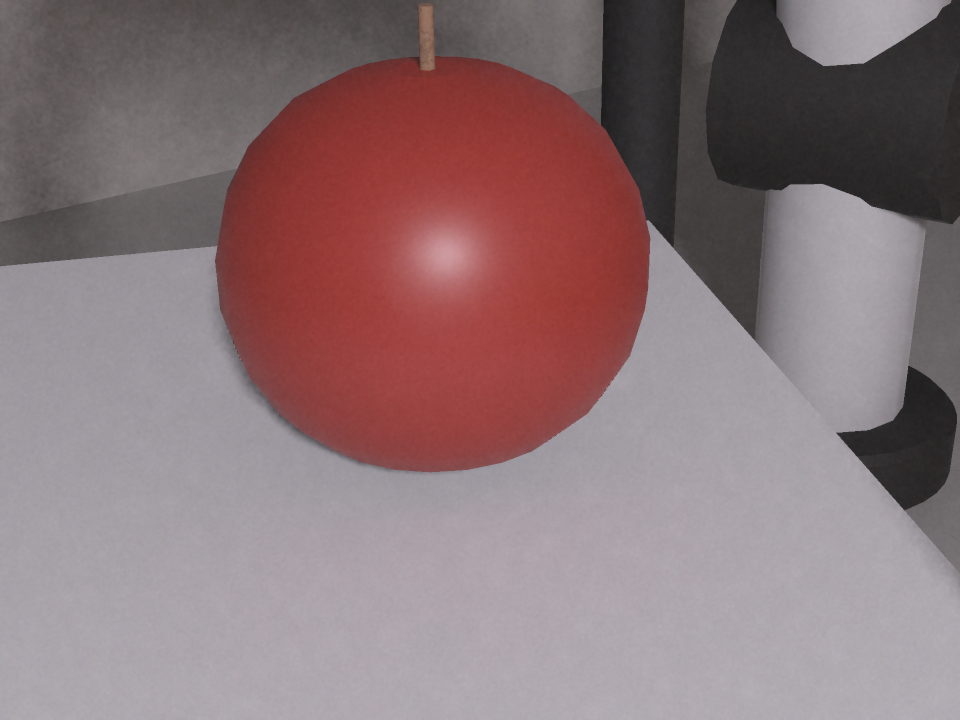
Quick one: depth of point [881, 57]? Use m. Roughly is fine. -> 0.60m.
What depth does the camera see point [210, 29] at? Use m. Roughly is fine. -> 1.09m.
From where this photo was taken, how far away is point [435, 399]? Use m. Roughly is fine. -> 0.22m.
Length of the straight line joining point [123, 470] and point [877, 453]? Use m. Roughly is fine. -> 0.48m.
